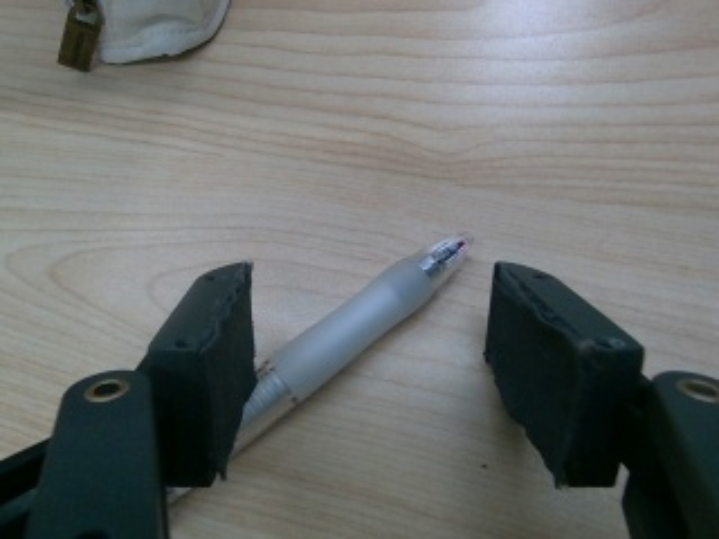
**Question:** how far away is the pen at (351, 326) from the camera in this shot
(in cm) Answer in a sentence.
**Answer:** The distance between the lens and the pen at (351, 326) is 10.7 cm.

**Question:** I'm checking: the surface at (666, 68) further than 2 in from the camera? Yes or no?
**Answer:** yes

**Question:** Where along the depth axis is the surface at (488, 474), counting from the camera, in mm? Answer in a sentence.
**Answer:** The surface at (488, 474) appears at a camera distance of 99 mm.

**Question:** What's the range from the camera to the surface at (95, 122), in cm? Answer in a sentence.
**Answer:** The surface at (95, 122) is at a depth of 15.2 cm.

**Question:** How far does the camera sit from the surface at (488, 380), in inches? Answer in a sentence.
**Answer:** The depth of the surface at (488, 380) is 4.2 in.

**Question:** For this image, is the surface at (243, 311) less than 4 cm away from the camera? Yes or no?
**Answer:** no

